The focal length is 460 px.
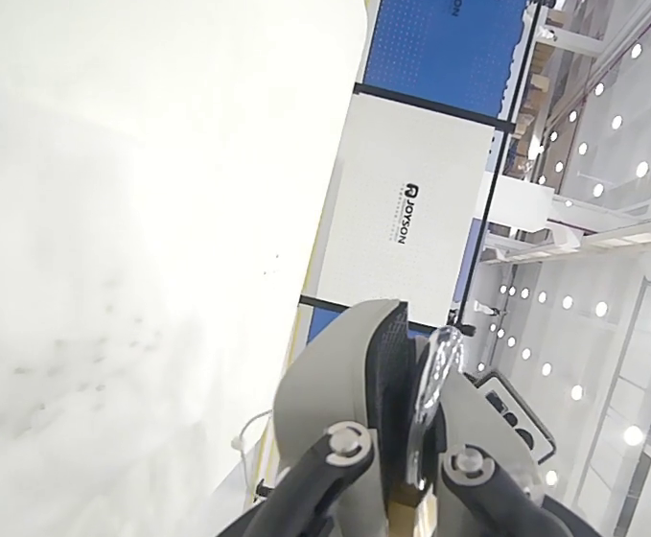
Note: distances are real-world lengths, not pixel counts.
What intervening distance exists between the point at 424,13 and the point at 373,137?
30.71 inches

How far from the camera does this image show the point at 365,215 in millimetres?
3189

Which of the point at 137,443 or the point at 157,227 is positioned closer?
the point at 157,227

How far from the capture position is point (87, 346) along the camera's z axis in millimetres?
248

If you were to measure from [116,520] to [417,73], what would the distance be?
10.277 ft

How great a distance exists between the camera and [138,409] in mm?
312

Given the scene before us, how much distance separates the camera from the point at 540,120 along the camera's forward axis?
10071 mm

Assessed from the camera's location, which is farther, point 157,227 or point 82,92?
point 157,227

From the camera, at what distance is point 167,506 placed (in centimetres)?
39.5

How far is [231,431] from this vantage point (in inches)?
20.77

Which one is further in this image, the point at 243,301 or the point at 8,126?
the point at 243,301

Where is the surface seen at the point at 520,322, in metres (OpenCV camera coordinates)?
(4.525, 1.200, 10.169)

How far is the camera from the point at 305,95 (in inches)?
18.75

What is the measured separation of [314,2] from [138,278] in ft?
0.97

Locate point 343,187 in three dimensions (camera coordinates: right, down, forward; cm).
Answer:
(13.0, -53.3, 322.1)

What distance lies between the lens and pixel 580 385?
864.2 centimetres

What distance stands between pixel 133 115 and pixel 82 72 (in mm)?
37
